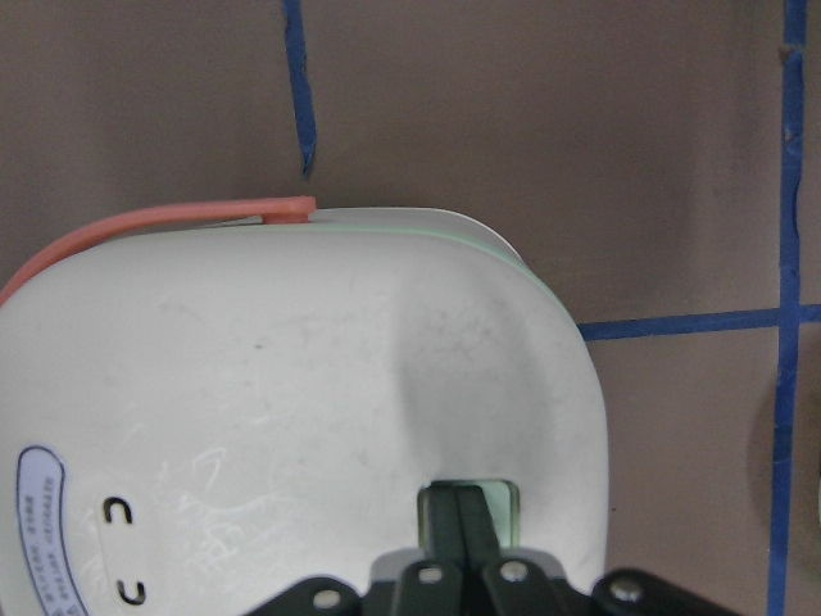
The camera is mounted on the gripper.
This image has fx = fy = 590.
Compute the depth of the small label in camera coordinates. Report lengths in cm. 15.8 centimetres.
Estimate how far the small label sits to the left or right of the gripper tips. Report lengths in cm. Left 11.2 centimetres.
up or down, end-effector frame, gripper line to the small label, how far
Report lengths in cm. Up 1.4 centimetres.
